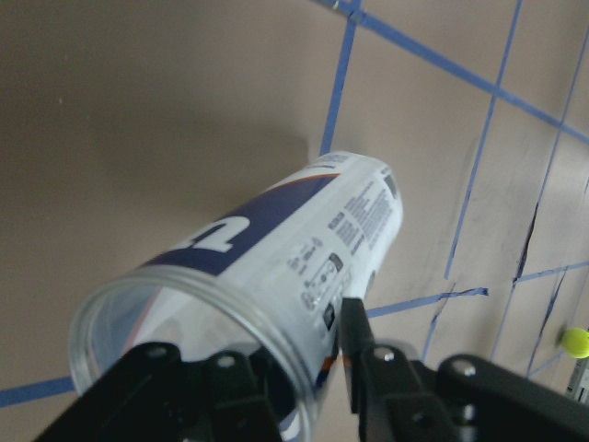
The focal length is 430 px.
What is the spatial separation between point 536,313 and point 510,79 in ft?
1.665

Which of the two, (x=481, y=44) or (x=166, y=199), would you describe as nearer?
(x=166, y=199)

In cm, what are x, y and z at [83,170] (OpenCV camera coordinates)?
(-10.6, -2.4, 20.9)

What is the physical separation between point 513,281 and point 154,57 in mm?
635

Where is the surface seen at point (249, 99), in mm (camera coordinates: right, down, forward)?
(-32, -72, 261)

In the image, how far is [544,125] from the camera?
0.586 m

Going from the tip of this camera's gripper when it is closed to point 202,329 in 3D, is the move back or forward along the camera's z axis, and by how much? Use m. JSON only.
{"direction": "forward", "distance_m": 0.043}

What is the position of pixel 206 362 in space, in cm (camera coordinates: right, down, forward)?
(-2.5, 3.7, 11.1)

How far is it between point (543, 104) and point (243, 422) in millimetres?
613

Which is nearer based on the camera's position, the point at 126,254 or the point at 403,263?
the point at 126,254

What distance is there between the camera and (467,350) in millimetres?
619

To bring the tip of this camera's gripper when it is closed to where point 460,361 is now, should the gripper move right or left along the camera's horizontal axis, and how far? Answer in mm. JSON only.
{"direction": "right", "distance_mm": 29}

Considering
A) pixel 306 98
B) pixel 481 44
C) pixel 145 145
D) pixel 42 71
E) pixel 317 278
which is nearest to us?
pixel 317 278

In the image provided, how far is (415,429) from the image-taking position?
0.079 metres

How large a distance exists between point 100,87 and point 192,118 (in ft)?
0.165

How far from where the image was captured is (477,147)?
472mm

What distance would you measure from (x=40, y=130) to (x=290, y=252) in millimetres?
131

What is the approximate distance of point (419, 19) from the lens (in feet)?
1.138

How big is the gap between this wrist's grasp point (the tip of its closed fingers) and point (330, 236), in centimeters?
3.4

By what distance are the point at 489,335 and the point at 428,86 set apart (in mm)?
450

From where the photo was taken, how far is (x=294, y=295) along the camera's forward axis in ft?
0.457

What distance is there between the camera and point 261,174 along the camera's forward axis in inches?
11.13

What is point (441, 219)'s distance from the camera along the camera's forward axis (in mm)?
462

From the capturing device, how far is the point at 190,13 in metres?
0.222

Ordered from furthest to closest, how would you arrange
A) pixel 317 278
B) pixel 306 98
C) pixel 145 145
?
1. pixel 306 98
2. pixel 145 145
3. pixel 317 278

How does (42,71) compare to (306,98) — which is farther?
(306,98)

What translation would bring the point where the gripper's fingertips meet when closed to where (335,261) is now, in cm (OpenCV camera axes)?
(0.1, -2.2, 0.6)
